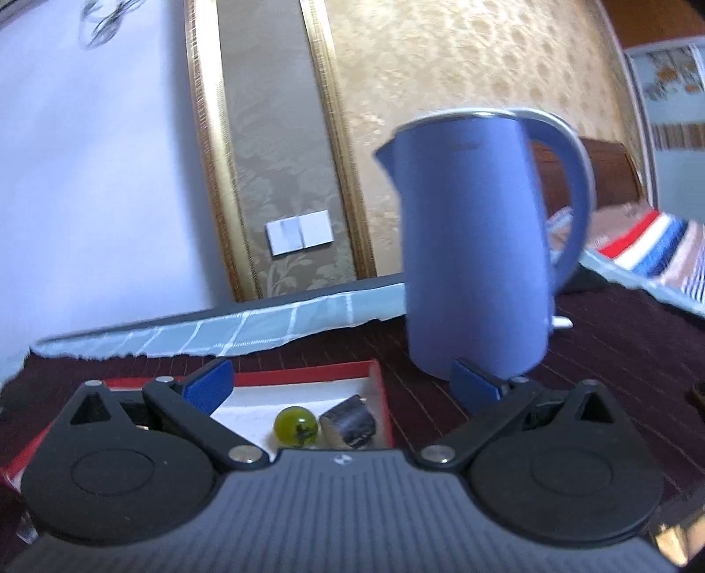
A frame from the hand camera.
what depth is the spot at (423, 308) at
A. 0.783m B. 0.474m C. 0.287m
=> C. 0.287m
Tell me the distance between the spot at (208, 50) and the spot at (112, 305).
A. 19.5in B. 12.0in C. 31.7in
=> C. 31.7in
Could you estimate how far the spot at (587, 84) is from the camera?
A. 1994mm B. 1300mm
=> B. 1300mm
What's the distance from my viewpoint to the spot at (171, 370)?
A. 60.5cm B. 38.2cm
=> B. 38.2cm
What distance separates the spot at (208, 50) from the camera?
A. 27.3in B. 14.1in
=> A. 27.3in
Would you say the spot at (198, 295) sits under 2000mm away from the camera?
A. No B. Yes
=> B. Yes
